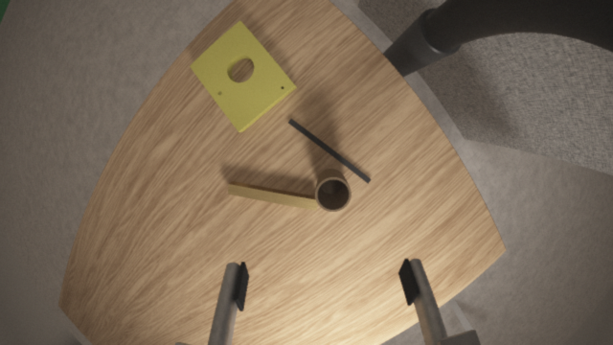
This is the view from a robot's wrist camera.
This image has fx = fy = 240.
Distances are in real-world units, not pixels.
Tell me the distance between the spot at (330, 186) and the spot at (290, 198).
71 mm
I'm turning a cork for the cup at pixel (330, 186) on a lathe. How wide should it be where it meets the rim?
45 mm
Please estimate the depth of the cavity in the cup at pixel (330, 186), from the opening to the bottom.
70 mm
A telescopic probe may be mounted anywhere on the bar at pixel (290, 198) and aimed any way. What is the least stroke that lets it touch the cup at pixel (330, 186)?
9 mm
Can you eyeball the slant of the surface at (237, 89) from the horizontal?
0 degrees
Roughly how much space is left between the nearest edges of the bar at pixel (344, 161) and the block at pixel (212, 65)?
34 mm
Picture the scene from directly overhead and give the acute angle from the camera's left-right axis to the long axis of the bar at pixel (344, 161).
37 degrees
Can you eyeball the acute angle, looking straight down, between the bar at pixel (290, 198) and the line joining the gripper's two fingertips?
9 degrees
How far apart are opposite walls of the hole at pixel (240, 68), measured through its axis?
46 mm
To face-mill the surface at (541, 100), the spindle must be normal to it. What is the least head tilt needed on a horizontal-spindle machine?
0 degrees
